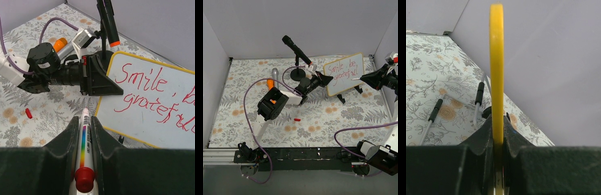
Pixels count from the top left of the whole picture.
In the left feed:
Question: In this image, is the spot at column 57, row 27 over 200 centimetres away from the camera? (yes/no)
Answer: no

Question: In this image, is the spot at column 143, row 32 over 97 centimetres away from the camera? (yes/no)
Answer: no

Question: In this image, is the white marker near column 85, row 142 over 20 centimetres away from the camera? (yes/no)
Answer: no

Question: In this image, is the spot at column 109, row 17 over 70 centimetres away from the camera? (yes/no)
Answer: no

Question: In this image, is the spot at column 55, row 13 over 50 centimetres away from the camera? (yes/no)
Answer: yes

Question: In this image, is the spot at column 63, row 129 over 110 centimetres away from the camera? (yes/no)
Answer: no

